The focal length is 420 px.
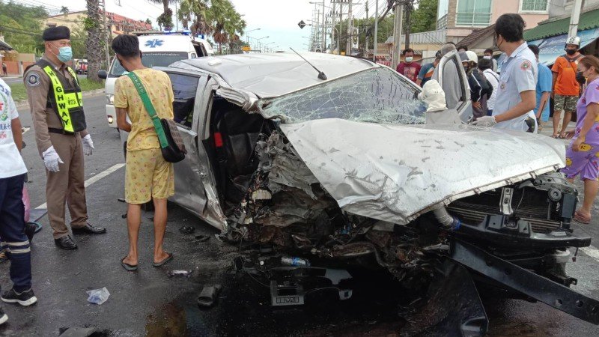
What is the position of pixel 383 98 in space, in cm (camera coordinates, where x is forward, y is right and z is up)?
(388, 77, 64)

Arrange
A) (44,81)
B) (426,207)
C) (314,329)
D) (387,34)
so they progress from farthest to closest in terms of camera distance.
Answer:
(387,34)
(44,81)
(314,329)
(426,207)

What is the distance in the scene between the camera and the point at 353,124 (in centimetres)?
309

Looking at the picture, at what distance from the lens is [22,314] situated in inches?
122

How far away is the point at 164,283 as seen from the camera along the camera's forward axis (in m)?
3.57

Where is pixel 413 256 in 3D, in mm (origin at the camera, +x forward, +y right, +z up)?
(2645, 711, -548)

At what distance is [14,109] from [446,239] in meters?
3.22

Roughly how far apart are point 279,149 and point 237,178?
4.16ft

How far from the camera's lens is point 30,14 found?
256 ft

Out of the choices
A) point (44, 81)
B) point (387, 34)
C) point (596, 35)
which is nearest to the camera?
point (44, 81)

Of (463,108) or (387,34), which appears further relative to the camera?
(387,34)

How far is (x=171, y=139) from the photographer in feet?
11.9

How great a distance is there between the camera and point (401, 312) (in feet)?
9.46

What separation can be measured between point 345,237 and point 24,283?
2417 mm

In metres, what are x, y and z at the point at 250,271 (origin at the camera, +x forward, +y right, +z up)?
(3.40, -0.39, -0.82)

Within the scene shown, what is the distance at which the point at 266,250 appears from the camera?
3.29 meters

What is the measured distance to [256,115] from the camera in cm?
425

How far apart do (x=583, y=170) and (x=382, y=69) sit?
254cm

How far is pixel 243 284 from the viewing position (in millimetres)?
3529

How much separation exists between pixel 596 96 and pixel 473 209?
2870 millimetres

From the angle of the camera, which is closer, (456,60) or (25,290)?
(25,290)

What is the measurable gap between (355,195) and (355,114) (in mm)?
1282

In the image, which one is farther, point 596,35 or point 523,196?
point 596,35
